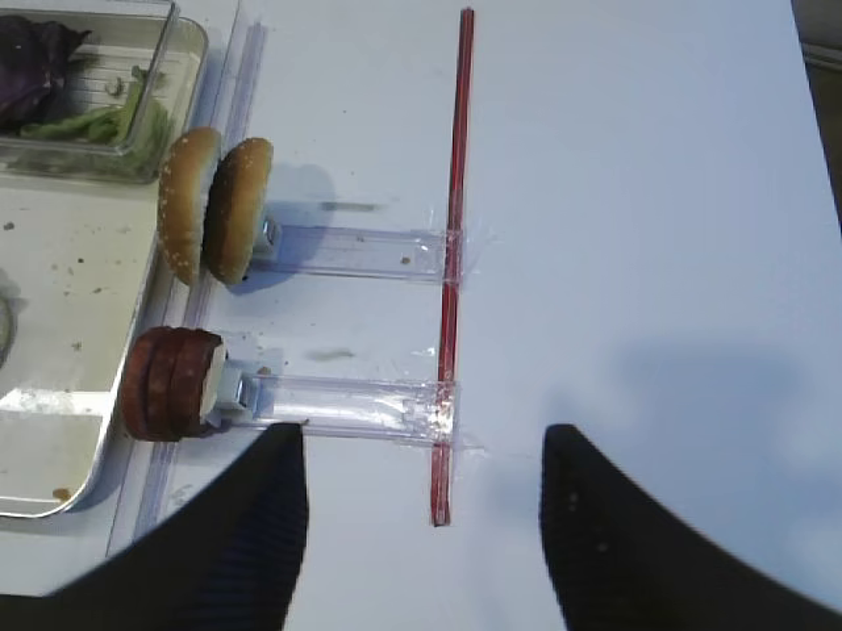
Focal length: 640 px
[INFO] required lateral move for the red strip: right
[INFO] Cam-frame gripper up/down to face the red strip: down
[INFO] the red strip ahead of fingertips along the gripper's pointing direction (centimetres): 21
